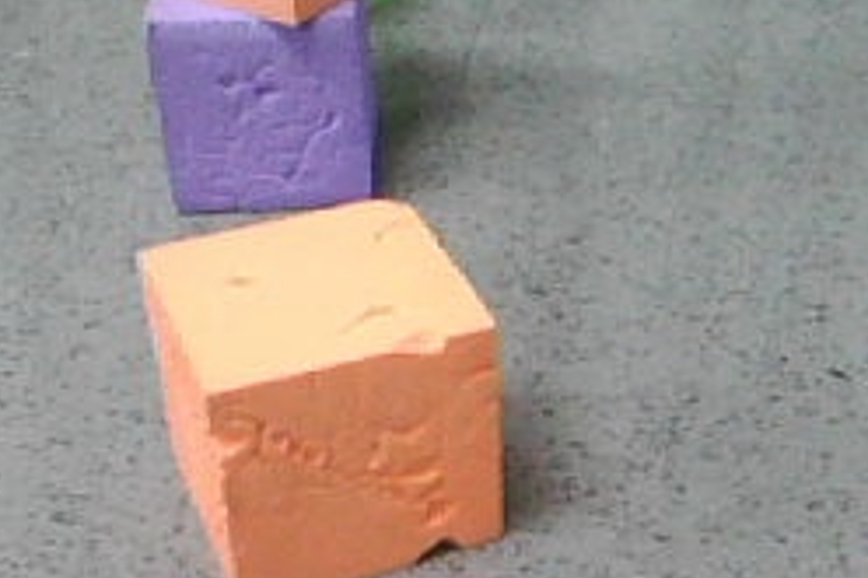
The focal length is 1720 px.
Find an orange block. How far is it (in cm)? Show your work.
Pixel: (327, 338)
Edges: (295, 214), (376, 573)
Apparent size = √((376 − 295)² + (573 − 214)²) = 368 px
Real size ≈ 8.2 cm
Depth = focal length × real size ÷ apparent size = 1720 × 8.2 ÷ 368 = 38.3 cm
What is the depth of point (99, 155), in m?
0.54
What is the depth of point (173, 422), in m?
0.40
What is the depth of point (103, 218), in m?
0.51
